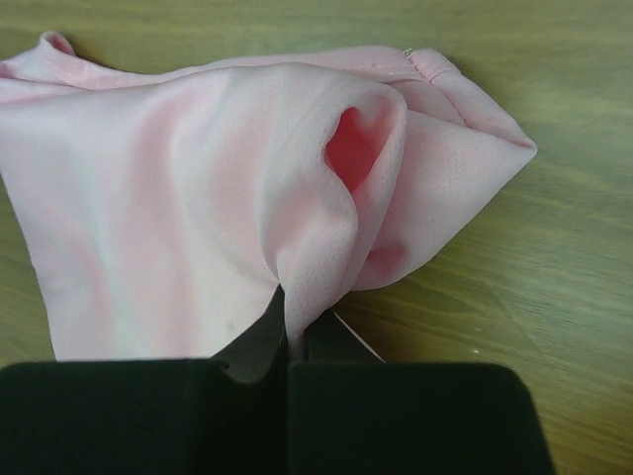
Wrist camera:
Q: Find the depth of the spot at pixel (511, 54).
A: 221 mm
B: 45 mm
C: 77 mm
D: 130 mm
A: D
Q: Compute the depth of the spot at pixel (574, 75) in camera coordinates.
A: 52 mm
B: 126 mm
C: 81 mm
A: B
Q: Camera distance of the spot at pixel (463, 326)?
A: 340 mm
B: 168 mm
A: B
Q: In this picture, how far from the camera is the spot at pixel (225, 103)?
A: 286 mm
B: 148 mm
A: B
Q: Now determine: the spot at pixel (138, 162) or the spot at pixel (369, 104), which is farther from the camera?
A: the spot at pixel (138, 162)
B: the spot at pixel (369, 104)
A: A
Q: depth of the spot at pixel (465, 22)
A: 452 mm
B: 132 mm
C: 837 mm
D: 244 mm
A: B
